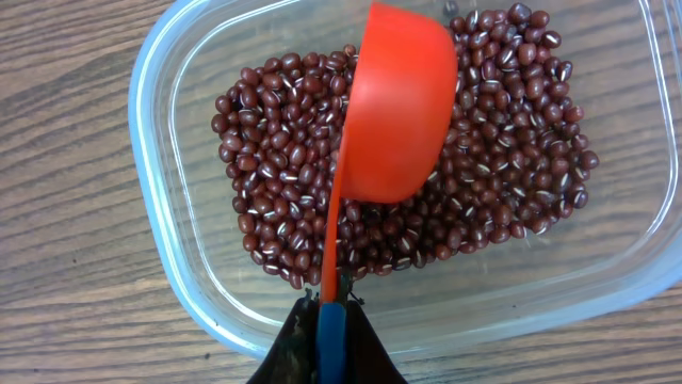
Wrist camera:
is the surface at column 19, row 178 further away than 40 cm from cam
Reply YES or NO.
NO
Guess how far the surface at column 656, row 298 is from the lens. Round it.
16 cm
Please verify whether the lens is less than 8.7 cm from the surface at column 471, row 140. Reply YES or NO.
NO
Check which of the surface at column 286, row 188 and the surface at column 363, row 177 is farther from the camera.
The surface at column 286, row 188
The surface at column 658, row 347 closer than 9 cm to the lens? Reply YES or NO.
NO
